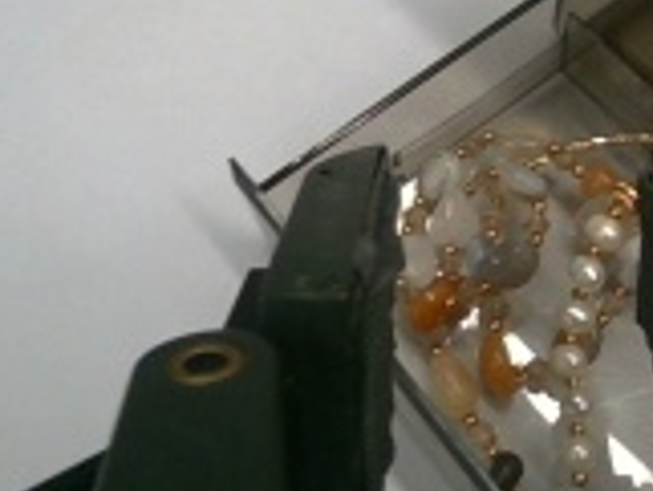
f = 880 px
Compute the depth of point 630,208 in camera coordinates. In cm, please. 13.2 cm
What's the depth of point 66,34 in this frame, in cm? 19.2 cm
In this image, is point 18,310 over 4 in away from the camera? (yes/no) Yes
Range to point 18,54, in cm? 19.1 cm
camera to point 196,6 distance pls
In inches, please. 7.5 in
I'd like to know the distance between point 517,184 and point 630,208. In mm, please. 21 mm
